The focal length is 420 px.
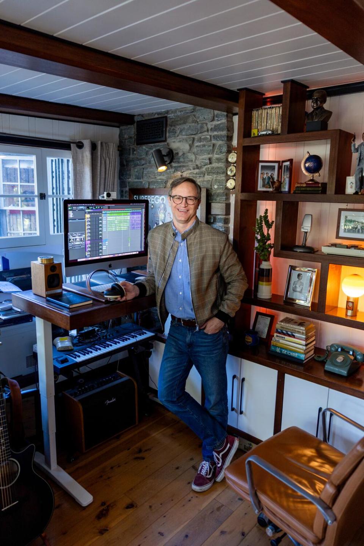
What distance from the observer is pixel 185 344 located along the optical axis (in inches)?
98.8

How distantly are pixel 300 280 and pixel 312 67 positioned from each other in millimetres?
1228

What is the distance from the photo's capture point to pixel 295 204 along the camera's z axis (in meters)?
2.74

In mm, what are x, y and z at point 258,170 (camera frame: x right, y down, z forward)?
(517, -698, 2893)

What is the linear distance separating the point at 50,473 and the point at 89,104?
264cm

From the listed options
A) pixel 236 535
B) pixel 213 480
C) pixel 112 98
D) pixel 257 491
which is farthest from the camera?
pixel 112 98

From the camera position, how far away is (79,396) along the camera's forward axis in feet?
8.92

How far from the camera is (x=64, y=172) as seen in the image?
3.68 metres

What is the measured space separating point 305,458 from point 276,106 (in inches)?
79.7

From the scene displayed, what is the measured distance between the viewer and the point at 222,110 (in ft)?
9.55

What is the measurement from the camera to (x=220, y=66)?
87.4 inches

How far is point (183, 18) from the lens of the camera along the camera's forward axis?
64.4 inches

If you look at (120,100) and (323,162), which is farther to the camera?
(120,100)

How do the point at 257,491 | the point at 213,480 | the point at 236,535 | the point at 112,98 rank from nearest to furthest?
the point at 257,491, the point at 236,535, the point at 213,480, the point at 112,98

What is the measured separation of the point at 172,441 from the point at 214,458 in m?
0.43

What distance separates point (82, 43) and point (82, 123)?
1855mm

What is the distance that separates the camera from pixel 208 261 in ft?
7.86

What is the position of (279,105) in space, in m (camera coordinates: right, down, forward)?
(0.61, -1.05, 2.65)

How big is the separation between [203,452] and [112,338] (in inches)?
38.2

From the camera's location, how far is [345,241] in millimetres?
2621

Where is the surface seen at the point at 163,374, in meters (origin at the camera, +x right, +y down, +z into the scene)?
(-0.11, 0.61, 2.58)

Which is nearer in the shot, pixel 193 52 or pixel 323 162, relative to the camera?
pixel 193 52

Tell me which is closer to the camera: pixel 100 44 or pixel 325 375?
pixel 100 44
